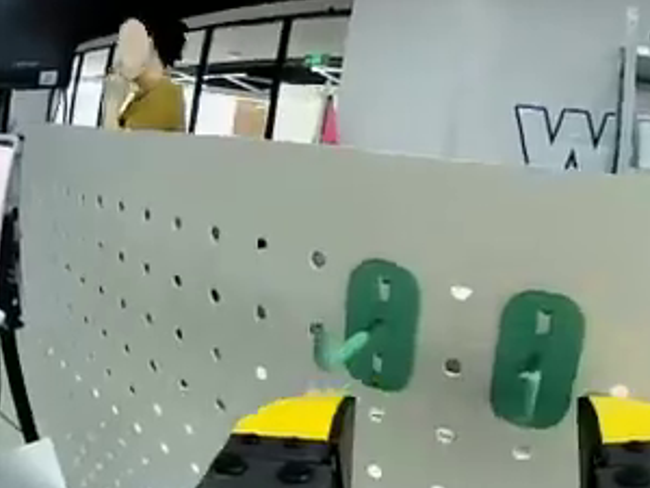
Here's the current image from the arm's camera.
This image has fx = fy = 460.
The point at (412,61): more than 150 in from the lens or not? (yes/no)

No.

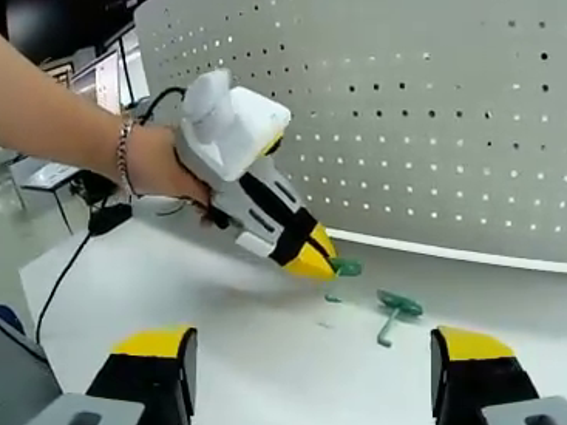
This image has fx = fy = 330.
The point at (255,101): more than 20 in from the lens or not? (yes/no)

No.

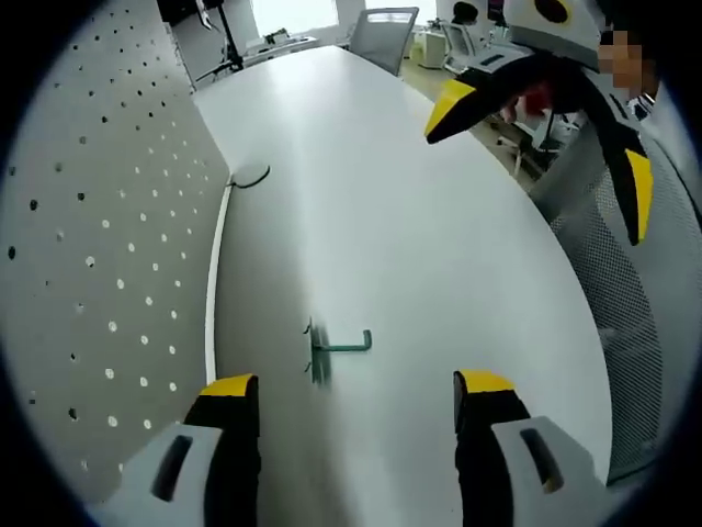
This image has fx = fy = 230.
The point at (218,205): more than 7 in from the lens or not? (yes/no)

Yes.

